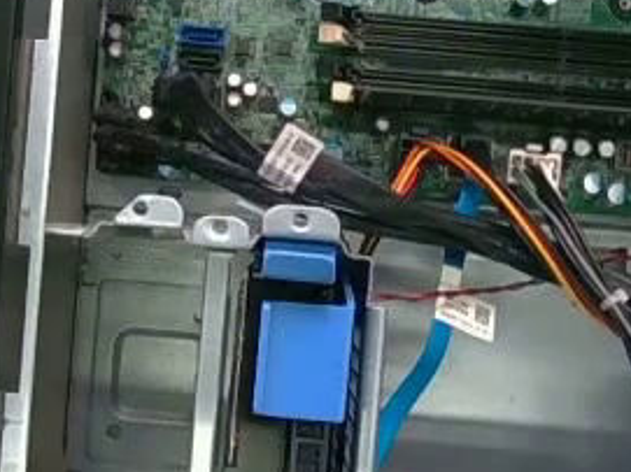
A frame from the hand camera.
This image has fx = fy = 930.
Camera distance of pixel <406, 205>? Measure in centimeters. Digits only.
29.1
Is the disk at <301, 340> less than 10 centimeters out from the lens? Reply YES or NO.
NO
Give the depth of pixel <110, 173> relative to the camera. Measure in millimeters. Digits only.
349
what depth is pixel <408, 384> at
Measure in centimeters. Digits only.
30.2
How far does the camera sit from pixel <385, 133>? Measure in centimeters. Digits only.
35.0
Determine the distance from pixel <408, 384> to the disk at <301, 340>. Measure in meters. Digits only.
0.101
